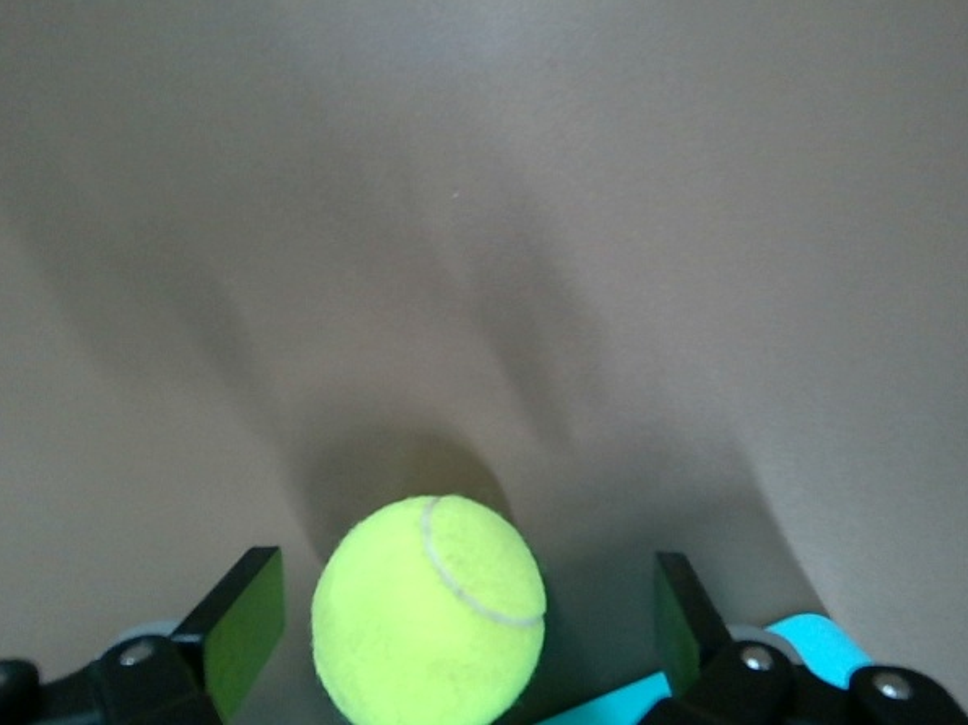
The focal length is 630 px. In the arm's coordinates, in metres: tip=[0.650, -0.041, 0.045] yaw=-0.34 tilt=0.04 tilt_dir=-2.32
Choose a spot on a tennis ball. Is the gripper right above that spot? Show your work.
Tennis ball: pixel (430, 608)
Going straight down, the gripper lands at: (473, 566)
Offset right in the image ≈ -0.009 m
Offset up in the image ≈ -0.001 m
Image right, in the arm's axes = (cos(yaw), sin(yaw)) = (cos(-0.34), sin(-0.34)) = (0.943, -0.333)
Image up, in the arm's axes = (-sin(yaw), cos(yaw)) = (0.333, 0.943)
Move = offset right × image right + offset up × image up = -0.009 × (0.943, -0.333) + (-0.001) × (0.333, 0.943) = (-0.009, 0.002) m
Target = tip + move = (0.650, -0.041) + (-0.009, 0.002) = (0.641, -0.039) m
Distance to move = √((-0.009)² + 0.002²) = 0.009 m
Lined up (within 0.02 m)? 0.009 < 0.02, so yes
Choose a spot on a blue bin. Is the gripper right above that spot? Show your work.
Blue bin: pixel (814, 646)
Going straight down, the gripper lands at: (473, 566)
Offset right in the image ≈ 0.104 m
Offset up in the image ≈ -0.044 m
Image right, in the arm's axes = (cos(yaw), sin(yaw)) = (cos(-0.34), sin(-0.34)) = (0.943, -0.333)
Image up, in the arm's axes = (-sin(yaw), cos(yaw)) = (0.333, 0.943)
Move = offset right × image right + offset up × image up = 0.104 × (0.943, -0.333) + (-0.044) × (0.333, 0.943) = (0.083, -0.076) m
Target = tip + move = (0.650, -0.041) + (0.083, -0.076) = (0.733, -0.117) m
Distance to move = √(0.083² + (-0.076)²) = 0.113 m
Lined up (within 0.02 m)? 0.113 ≥ 0.02, so no
